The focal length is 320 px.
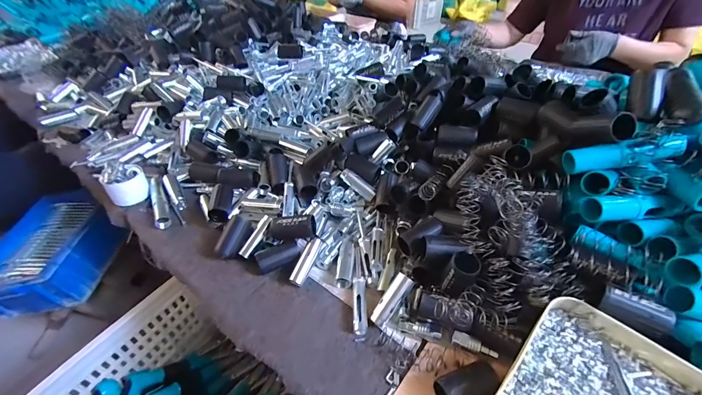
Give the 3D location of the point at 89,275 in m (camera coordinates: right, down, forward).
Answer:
(-0.661, 0.198, 0.808)

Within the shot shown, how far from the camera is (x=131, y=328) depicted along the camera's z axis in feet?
2.384

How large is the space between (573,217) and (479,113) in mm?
215

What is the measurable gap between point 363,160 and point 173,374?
2.333 feet

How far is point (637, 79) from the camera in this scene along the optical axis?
405mm

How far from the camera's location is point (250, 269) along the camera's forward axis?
47.5 centimetres

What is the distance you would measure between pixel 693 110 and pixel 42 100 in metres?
1.372

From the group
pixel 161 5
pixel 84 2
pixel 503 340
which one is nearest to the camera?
pixel 503 340

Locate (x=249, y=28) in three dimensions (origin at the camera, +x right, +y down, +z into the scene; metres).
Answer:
(-0.279, -0.467, 0.882)

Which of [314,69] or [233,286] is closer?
[233,286]

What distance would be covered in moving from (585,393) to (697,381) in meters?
0.106

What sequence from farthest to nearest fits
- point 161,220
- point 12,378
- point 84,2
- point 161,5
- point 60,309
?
1. point 84,2
2. point 161,5
3. point 12,378
4. point 60,309
5. point 161,220

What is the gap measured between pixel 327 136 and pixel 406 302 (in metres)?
0.391

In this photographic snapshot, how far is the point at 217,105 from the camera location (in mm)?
717

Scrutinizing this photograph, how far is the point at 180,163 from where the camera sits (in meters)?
0.646

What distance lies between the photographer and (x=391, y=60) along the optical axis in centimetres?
83.0

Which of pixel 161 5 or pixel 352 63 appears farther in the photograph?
pixel 161 5

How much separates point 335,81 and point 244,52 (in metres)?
0.273

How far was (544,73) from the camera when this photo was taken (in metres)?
1.043

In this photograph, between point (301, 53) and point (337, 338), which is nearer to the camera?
point (337, 338)

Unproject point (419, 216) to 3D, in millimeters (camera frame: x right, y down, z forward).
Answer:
(105, 29, 492)

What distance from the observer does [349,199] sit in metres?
0.560

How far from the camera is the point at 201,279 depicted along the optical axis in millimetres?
473
